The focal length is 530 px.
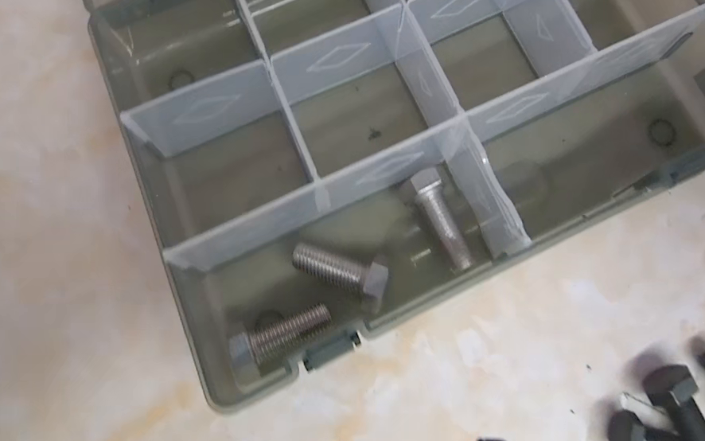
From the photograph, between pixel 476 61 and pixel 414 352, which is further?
pixel 476 61

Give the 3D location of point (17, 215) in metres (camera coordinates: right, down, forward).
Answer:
(-0.183, -0.004, 0.293)

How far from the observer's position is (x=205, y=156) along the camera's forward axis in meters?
0.30

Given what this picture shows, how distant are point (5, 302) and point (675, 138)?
37.4 centimetres

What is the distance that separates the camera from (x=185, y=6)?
0.946 feet

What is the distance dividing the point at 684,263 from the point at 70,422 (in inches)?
12.76

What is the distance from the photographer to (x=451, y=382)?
0.27 meters

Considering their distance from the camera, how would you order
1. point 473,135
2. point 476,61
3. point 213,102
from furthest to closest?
point 476,61, point 213,102, point 473,135

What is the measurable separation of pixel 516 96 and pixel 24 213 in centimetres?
26.5

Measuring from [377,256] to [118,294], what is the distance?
137 mm

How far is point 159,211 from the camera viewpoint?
0.25 meters

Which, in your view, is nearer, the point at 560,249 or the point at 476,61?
the point at 560,249

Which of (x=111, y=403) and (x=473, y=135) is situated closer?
(x=473, y=135)

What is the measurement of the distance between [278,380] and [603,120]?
22.1 centimetres

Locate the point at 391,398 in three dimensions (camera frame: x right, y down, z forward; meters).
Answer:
(0.019, 0.081, 0.273)

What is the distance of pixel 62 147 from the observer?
30.1cm

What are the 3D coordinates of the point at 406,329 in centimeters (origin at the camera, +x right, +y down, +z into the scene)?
(2.8, 5.1, 27.9)

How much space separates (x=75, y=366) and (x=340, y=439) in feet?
0.45

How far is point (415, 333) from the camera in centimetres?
27.9

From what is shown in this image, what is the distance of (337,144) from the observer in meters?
0.30

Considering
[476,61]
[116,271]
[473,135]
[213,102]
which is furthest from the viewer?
[476,61]

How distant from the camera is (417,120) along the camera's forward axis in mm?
301

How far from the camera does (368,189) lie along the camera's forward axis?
277 mm
